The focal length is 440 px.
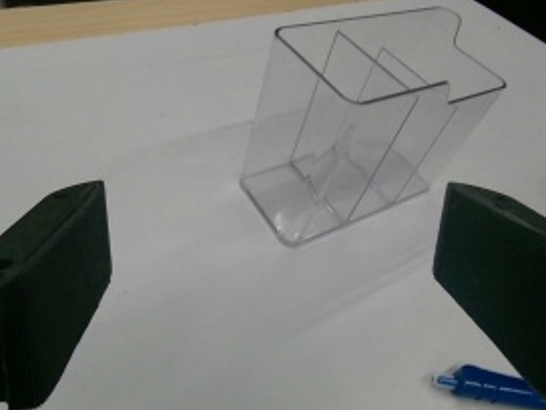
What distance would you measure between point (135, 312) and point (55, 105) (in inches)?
6.43

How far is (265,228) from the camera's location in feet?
0.838

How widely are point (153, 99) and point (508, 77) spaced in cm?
35.7

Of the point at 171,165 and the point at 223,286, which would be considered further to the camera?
the point at 171,165

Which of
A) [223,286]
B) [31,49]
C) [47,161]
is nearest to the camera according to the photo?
[223,286]

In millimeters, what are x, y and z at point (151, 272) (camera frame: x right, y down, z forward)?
(-62, 34, 220)

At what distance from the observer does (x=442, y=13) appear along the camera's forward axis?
10.31 inches

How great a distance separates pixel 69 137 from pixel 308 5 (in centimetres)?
35.4

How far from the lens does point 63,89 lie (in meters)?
0.294

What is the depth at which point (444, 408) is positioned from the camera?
0.209 meters

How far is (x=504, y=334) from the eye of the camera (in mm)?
87

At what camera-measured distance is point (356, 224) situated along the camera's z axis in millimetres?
274

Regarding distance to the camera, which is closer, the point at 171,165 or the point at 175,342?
the point at 175,342

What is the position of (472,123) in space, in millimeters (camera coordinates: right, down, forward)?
(115, -47, 260)

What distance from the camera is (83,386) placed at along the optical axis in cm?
17.8

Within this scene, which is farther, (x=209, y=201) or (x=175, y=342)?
(x=209, y=201)

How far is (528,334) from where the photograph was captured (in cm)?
8.2

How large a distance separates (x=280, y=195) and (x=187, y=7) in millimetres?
306

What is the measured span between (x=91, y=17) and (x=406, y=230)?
1.115ft

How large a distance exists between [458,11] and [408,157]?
394mm

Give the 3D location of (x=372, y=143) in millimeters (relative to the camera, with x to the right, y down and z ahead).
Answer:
(46, -29, 207)

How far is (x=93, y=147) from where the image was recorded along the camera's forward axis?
0.266 m

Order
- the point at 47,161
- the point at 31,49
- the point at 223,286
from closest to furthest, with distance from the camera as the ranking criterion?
the point at 223,286
the point at 47,161
the point at 31,49
